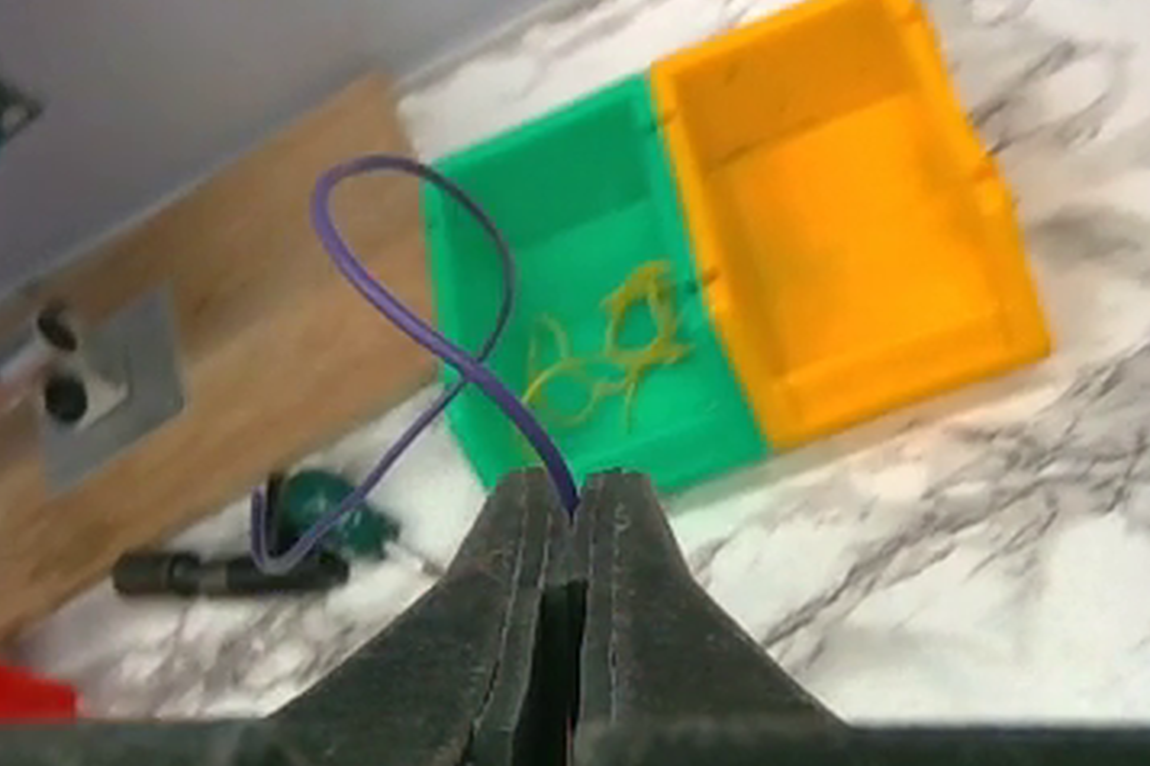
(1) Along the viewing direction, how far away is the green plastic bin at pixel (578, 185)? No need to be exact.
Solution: 25 inches
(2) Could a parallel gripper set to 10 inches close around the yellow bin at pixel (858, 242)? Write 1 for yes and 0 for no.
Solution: 1
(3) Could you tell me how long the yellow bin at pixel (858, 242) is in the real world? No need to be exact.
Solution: 7 inches
